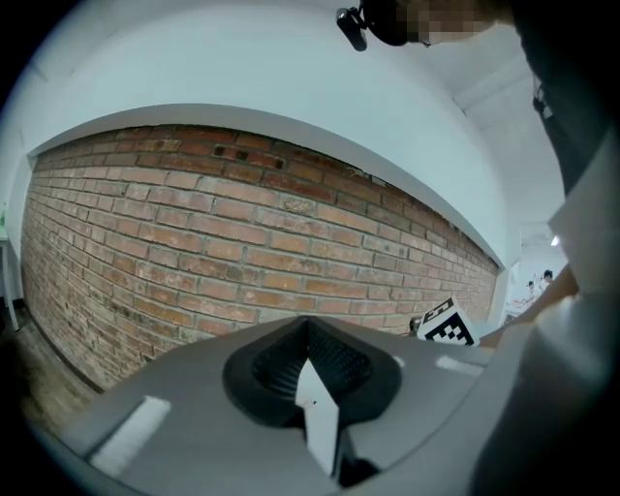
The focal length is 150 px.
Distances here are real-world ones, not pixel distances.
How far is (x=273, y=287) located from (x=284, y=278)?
40 mm

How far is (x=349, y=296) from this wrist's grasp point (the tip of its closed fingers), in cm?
40.5

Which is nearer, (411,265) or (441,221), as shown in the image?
(411,265)

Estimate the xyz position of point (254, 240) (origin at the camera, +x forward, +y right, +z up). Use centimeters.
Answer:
(39.5, -15.4, 1.7)

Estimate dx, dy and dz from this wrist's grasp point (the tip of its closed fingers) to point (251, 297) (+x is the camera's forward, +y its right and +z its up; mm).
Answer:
(283, -174, -94)

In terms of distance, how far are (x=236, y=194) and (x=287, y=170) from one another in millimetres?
167

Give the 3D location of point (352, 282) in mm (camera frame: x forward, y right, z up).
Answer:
(478, 146, -121)

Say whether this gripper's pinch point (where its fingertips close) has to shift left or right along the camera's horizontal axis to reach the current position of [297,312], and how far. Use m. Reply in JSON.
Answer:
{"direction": "left", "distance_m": 0.043}

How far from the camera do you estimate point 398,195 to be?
53.6 centimetres

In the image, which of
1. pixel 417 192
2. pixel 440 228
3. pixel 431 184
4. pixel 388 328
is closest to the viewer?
pixel 431 184

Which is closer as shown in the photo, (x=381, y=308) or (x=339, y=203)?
(x=339, y=203)

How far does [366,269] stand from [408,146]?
45.1 centimetres

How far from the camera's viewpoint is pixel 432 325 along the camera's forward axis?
135mm

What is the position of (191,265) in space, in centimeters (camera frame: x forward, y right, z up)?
(34.7, -33.3, -5.4)

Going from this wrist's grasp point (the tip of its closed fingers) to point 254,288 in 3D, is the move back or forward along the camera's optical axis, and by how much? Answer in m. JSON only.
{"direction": "forward", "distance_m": 0.286}

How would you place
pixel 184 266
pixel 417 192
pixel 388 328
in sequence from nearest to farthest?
pixel 184 266 < pixel 417 192 < pixel 388 328

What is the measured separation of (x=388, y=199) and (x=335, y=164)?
0.251 m

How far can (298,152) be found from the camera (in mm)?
426

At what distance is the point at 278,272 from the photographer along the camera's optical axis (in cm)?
41.5

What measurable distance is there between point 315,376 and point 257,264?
387 mm

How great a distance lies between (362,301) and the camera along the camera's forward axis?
491 mm

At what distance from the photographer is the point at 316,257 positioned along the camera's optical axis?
444mm

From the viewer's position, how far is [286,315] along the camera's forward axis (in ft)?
1.377

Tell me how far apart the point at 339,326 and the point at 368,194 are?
0.516m

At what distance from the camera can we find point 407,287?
1.819 ft

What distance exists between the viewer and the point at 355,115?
0.321m

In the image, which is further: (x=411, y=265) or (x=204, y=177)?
(x=411, y=265)
